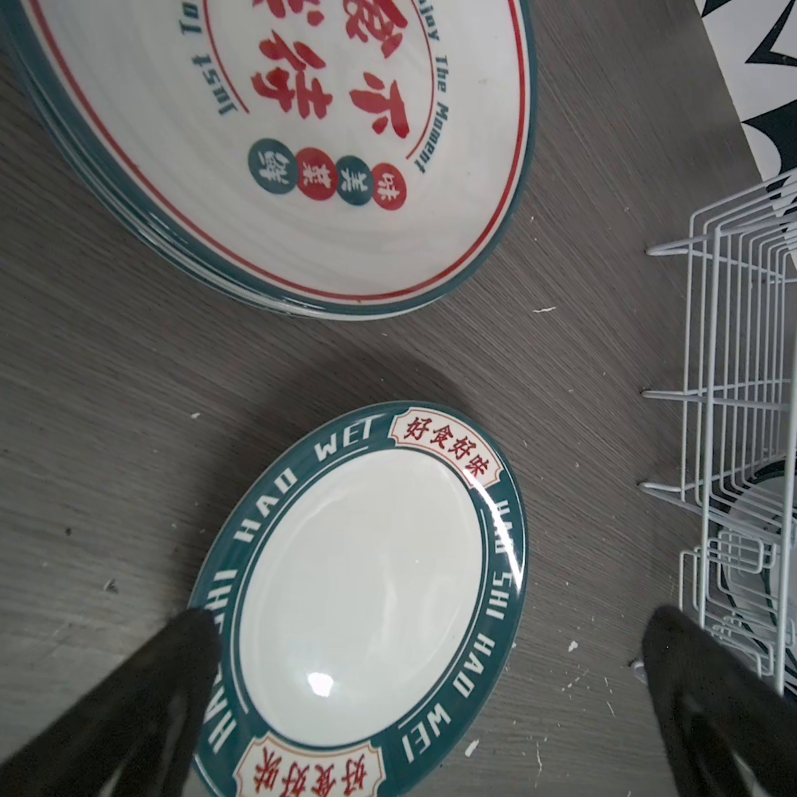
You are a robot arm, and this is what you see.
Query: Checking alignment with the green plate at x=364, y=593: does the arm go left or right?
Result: left
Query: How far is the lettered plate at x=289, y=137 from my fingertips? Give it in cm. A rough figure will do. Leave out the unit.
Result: 16
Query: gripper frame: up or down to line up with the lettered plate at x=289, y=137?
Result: up
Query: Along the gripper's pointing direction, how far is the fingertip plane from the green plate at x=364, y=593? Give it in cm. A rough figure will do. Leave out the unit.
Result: 8
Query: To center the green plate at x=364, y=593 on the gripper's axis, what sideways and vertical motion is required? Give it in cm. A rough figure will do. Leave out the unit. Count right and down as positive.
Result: [-3, 9]
